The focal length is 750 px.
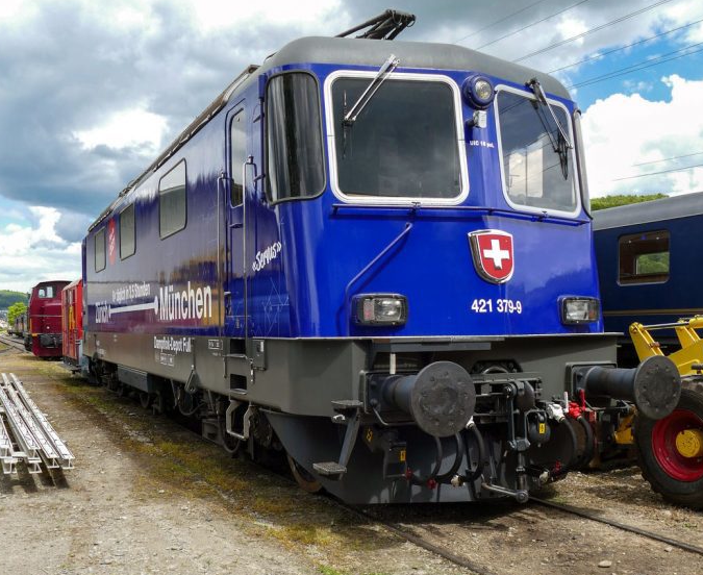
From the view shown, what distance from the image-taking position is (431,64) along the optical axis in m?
5.26

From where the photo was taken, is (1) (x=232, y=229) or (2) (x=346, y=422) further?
(1) (x=232, y=229)

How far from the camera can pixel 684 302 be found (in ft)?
30.3

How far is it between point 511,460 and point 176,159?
16.1 ft

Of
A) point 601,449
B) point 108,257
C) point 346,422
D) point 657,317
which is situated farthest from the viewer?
point 108,257

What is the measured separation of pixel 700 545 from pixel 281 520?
9.41 feet

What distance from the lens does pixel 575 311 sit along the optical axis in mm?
5550

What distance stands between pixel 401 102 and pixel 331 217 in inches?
38.6

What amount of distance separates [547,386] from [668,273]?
500 centimetres

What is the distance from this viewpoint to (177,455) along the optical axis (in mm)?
8083

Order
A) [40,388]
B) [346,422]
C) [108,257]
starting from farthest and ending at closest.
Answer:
[40,388] → [108,257] → [346,422]

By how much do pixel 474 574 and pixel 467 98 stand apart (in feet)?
10.3

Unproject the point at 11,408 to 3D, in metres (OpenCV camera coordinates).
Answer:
(-4.44, 1.59, 9.76)

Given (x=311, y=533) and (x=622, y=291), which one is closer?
(x=311, y=533)

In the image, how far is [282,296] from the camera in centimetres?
506

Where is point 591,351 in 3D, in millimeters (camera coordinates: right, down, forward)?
(1797, 480, 5597)

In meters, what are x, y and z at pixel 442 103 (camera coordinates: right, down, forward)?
(0.64, -1.30, 5.26)

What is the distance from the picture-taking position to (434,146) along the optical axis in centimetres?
521

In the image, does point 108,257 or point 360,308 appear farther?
point 108,257

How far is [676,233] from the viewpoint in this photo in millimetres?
9340

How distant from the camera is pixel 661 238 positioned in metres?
9.63

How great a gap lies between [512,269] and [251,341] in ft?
6.52

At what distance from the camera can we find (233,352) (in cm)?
606
